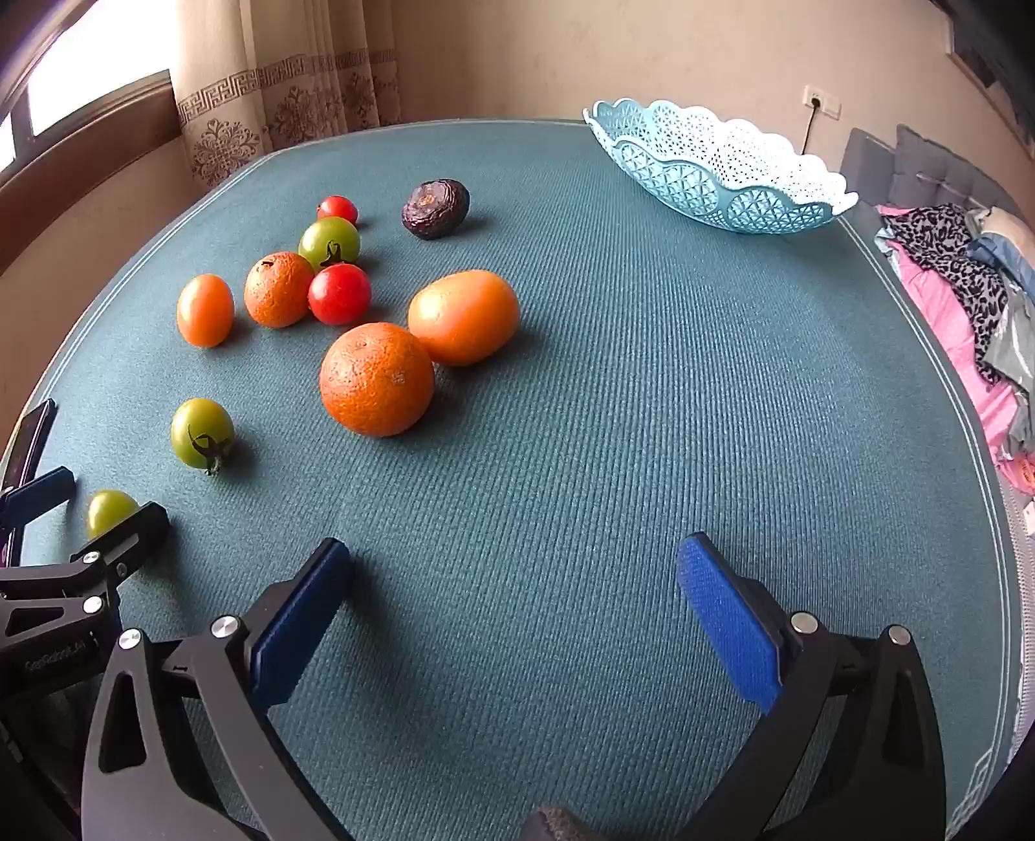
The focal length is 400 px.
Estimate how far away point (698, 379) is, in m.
0.15
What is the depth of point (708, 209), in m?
0.20
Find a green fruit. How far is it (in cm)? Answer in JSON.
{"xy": [202, 427], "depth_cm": 11.4}
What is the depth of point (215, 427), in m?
0.12
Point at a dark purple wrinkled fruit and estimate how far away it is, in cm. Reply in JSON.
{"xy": [433, 211], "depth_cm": 19.9}
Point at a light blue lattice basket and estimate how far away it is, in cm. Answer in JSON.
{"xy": [728, 194], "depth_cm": 16.9}
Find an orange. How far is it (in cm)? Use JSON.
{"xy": [375, 375], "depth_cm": 11.5}
